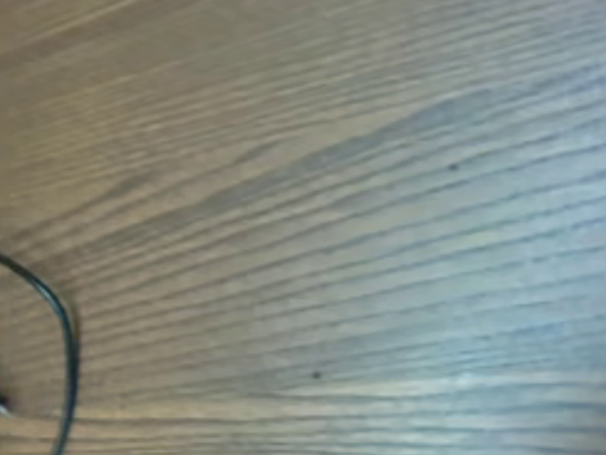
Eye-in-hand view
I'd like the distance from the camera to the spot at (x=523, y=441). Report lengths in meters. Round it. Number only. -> 0.35
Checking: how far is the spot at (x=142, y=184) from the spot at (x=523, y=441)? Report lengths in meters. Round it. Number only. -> 0.22
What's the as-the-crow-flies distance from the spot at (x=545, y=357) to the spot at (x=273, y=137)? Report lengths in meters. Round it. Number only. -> 0.16
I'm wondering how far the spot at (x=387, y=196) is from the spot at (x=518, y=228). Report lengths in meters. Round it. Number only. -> 0.06
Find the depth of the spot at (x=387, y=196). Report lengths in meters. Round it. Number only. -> 0.38
